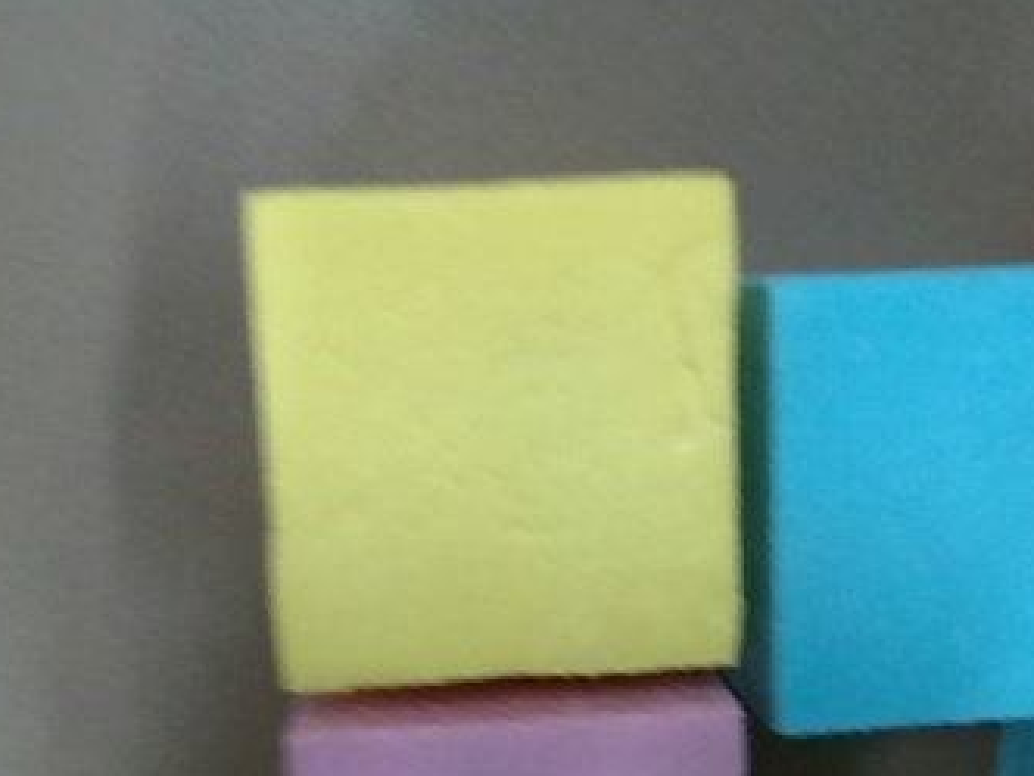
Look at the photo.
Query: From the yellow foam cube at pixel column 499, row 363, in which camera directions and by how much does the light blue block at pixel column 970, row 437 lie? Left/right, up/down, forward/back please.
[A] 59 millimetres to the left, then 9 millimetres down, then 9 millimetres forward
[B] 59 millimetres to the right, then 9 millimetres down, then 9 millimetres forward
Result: [B] 59 millimetres to the right, then 9 millimetres down, then 9 millimetres forward
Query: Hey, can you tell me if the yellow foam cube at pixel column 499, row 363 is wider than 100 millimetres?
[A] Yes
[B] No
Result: [B] No
